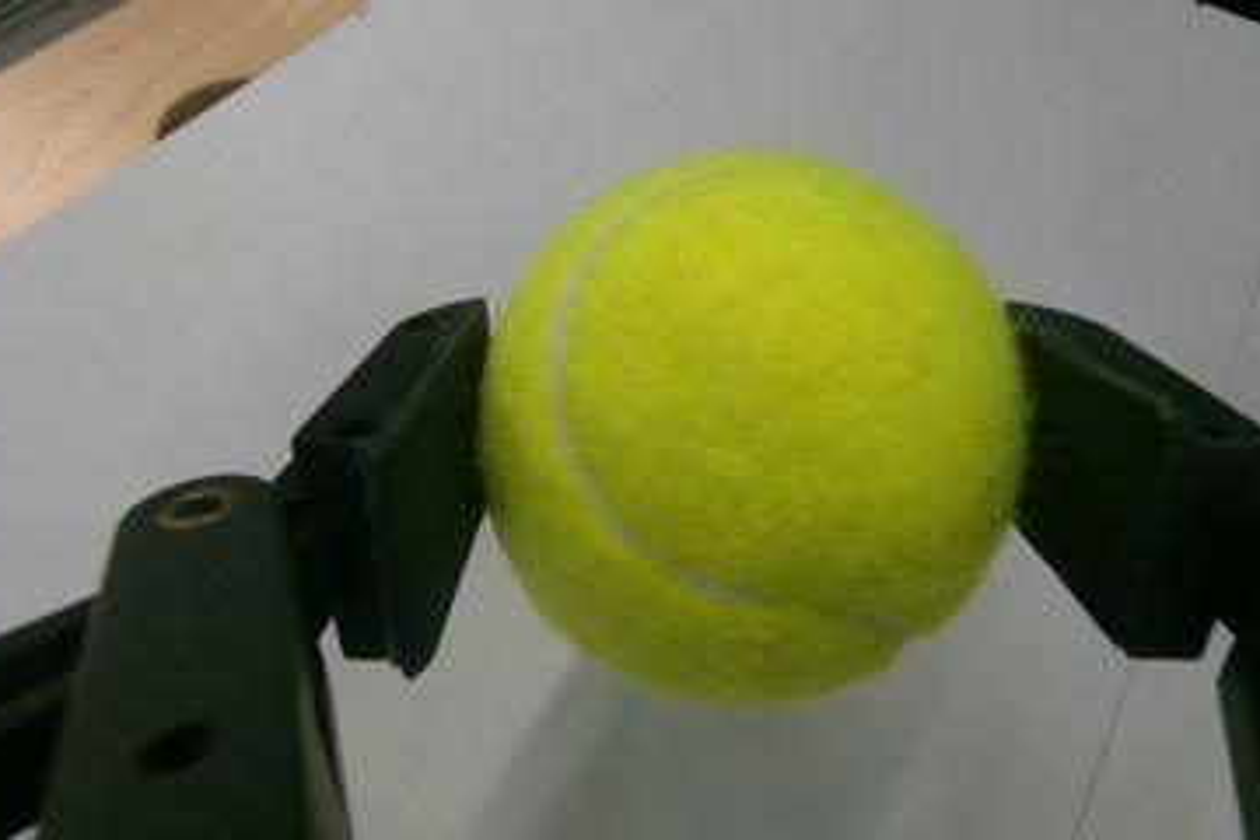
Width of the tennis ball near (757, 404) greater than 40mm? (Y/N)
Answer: Y.
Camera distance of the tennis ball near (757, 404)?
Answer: 8.3cm.
